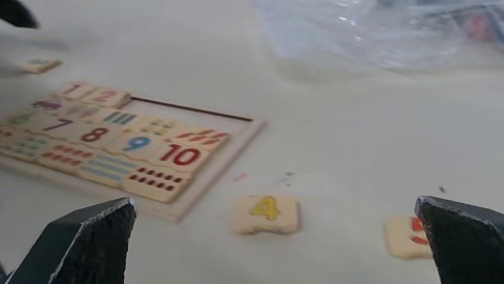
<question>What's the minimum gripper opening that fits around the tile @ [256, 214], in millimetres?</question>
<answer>35mm wide.</answer>
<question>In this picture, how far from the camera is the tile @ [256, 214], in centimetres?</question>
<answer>22.1cm.</answer>
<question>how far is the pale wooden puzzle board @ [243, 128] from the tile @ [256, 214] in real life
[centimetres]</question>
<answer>~10.1cm</answer>
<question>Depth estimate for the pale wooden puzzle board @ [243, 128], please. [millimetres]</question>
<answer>Around 303mm.</answer>
